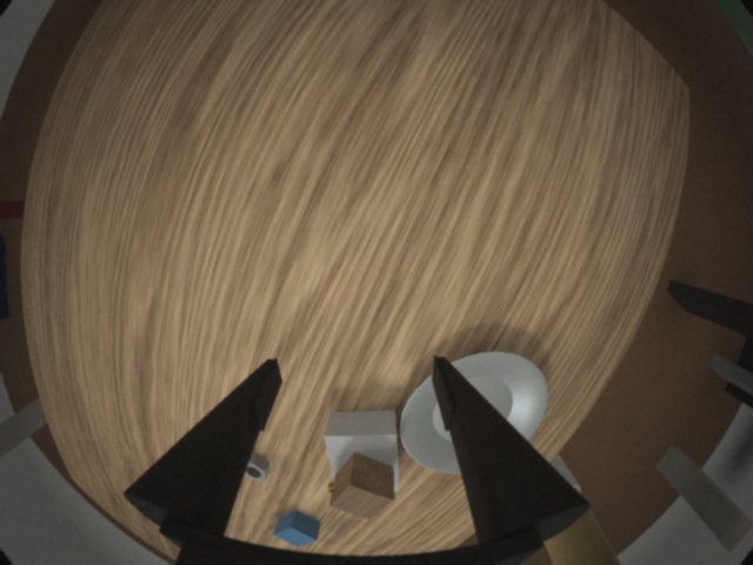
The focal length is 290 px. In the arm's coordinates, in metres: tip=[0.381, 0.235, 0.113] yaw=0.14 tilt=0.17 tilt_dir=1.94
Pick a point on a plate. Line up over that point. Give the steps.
Plate: pixel (497, 383)
Where the gripper would land: (368, 303)
Gap right in the image ≈ 0.122 m
Gap up in the image ≈ -0.083 m
Image right, in the arm's axes = (cos(yaw), sin(yaw)) = (cos(0.14), sin(0.14)) = (0.990, 0.140)
Image up, in the arm's axes = (-sin(yaw), cos(yaw)) = (-0.140, 0.990)
Move = gap right * image right + gap up * image up = 0.122 * (0.990, 0.140) + (-0.083) * (-0.140, 0.990) = (0.132, -0.065) m
Goal = tip + move = (0.381, 0.235) + (0.132, -0.065) = (0.513, 0.170) m
Length of the move = sqrt(0.132^2 + (-0.065)^2) = 0.147 m
Lined up already (within 0.02 m)? 0.147 >= 0.02, so no
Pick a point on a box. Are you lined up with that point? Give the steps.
Box: pixel (362, 438)
Where the gripper would land: (368, 303)
Gap right in the image ≈ -0.007 m
Gap up in the image ≈ -0.113 m
Image right, in the arm's axes = (cos(yaw), sin(yaw)) = (cos(0.14), sin(0.14)) = (0.990, 0.140)
Image up, in the arm's axes = (-sin(yaw), cos(yaw)) = (-0.140, 0.990)
Move = gap right * image right + gap up * image up = -0.007 * (0.990, 0.140) + (-0.113) * (-0.140, 0.990) = (0.009, -0.113) m
Goal = tip + move = (0.381, 0.235) + (0.009, -0.113) = (0.390, 0.122) m
Length of the move = sqrt(0.009^2 + (-0.113)^2) = 0.113 m
Lined up (within 0.02 m)? 0.113 >= 0.02, so no
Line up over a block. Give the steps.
Block: pixel (362, 486)
Where the gripper would land: (368, 303)
Gap right in the image ≈ -0.005 m
Gap up in the image ≈ -0.136 m
Image right, in the arm's axes = (cos(yaw), sin(yaw)) = (cos(0.14), sin(0.14)) = (0.990, 0.140)
Image up, in the arm's axes = (-sin(yaw), cos(yaw)) = (-0.140, 0.990)
Move = gap right * image right + gap up * image up = -0.005 * (0.990, 0.140) + (-0.136) * (-0.140, 0.990) = (0.014, -0.135) m
Goal = tip + move = (0.381, 0.235) + (0.014, -0.135) = (0.395, 0.100) m
Length of the move = sqrt(0.014^2 + (-0.135)^2) = 0.136 m
Lined up already (within 0.02 m)? 0.136 >= 0.02, so no
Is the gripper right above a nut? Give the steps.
Nut: pixel (260, 465)
Where the gripper would land: (368, 303)
Gap right in the image ≈ -0.134 m
Gap up in the image ≈ -0.196 m
Image right, in the arm's axes = (cos(yaw), sin(yaw)) = (cos(0.14), sin(0.14)) = (0.990, 0.140)
Image up, in the arm's axes = (-sin(yaw), cos(yaw)) = (-0.140, 0.990)
Move = gap right * image right + gap up * image up = -0.134 * (0.990, 0.140) + (-0.196) * (-0.140, 0.990) = (-0.105, -0.213) m
Goal = tip + move = (0.381, 0.235) + (-0.105, -0.213) = (0.276, 0.022) m
Length of the move = sqrt((-0.105)^2 + (-0.213)^2) = 0.237 m
Lined up (within 0.02 m)? 0.237 >= 0.02, so no
